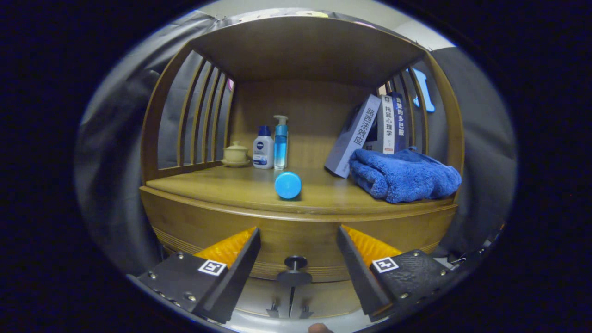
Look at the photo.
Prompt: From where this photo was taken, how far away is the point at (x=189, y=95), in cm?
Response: approx. 23.4 centimeters

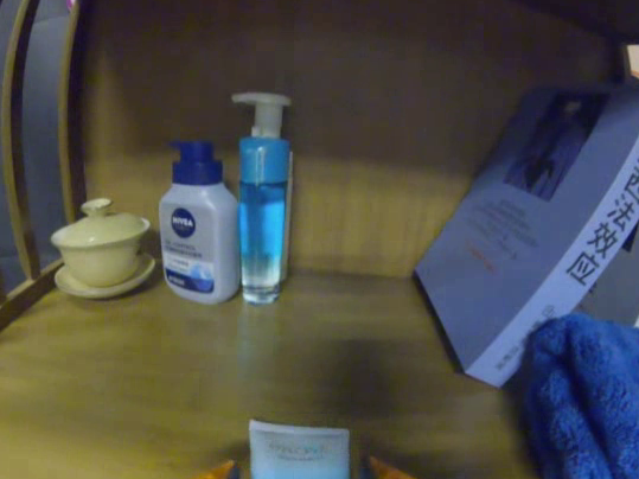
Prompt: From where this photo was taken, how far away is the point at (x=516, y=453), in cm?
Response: approx. 15.9 centimeters

